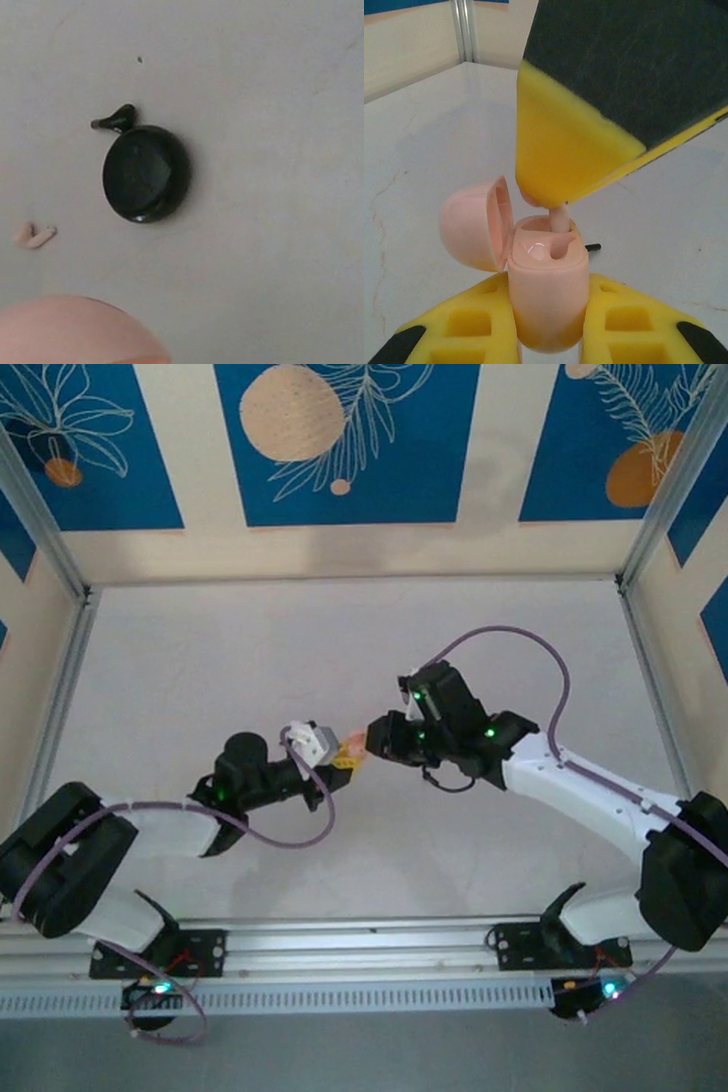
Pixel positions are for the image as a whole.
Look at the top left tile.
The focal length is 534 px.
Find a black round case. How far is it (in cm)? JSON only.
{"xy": [146, 174], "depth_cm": 25.9}
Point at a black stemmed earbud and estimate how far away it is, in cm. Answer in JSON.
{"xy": [117, 121], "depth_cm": 28.4}
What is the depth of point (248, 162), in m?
0.245
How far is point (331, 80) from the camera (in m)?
0.221
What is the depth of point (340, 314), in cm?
21.8
